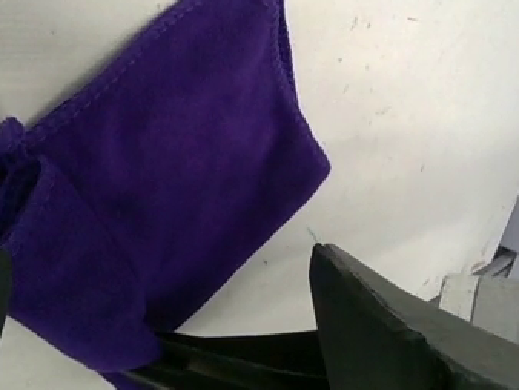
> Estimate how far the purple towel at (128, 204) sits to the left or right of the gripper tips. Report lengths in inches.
left by 0.7 in
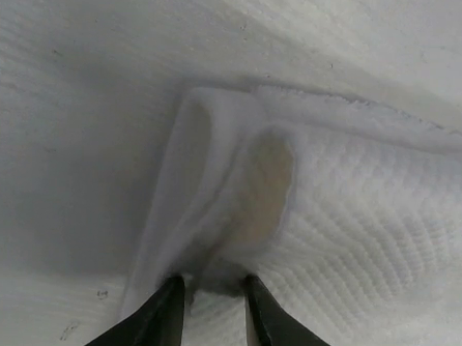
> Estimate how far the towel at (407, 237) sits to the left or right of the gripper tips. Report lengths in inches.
right by 3.0 in
